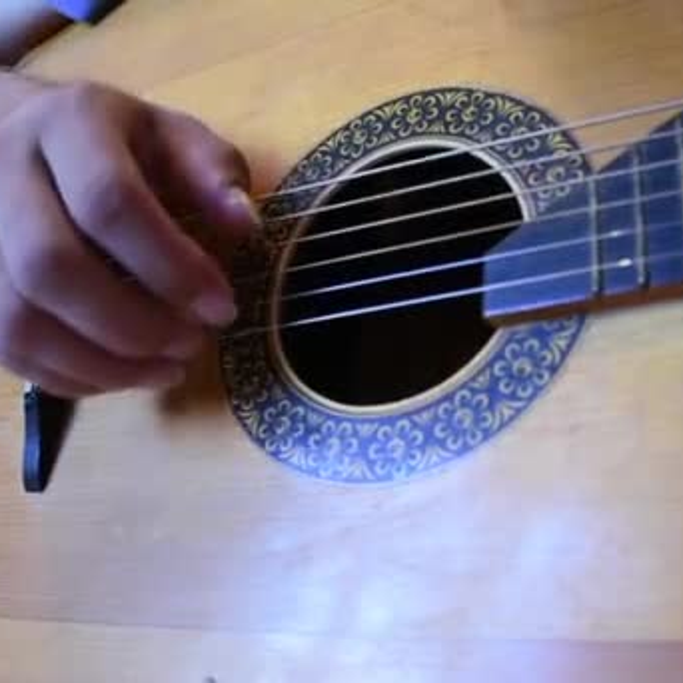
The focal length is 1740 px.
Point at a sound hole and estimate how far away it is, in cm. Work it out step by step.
Pixel: (394, 278)
Edge pixels: (320, 394), (472, 154)
Size in the image = √((472 - 320)² + (394 - 154)²) = 284 px
Real size ≈ 10.2 cm
Distance = focal length × real size / size in the image = 1740 × 10.2 / 284 = 62.5 cm
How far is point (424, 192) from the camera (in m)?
0.61
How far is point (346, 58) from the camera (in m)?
0.61
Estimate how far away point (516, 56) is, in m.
0.57
